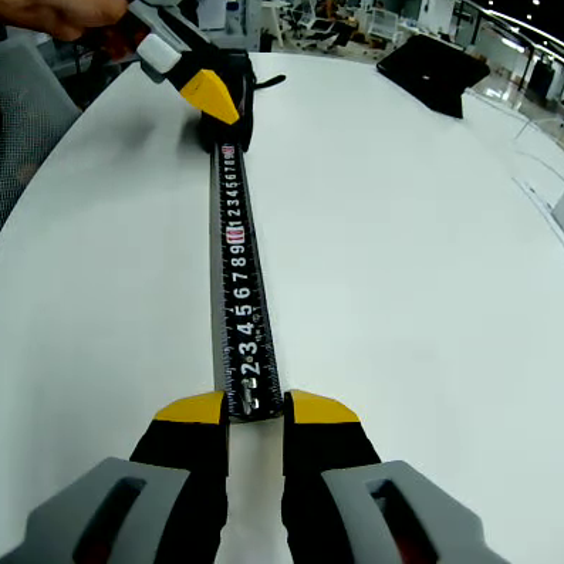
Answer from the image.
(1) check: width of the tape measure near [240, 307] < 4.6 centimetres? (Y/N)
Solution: Y
